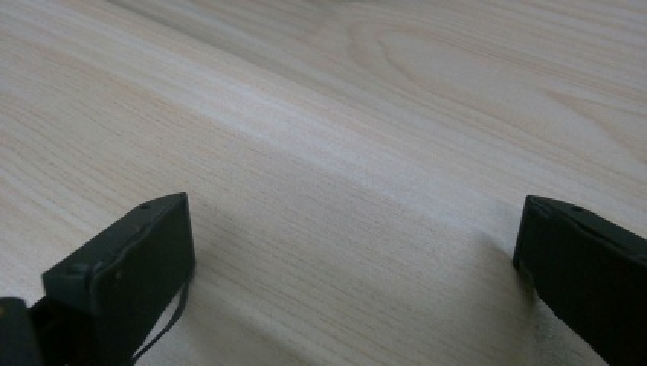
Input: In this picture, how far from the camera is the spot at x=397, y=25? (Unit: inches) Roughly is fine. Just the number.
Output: 6
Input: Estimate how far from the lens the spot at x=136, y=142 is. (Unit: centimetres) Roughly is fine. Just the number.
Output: 12
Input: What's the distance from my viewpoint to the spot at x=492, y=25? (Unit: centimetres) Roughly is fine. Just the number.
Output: 14
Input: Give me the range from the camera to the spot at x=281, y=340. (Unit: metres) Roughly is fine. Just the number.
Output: 0.09
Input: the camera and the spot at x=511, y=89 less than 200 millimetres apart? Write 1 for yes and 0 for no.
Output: 1
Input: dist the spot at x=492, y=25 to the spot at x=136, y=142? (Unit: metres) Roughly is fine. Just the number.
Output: 0.15
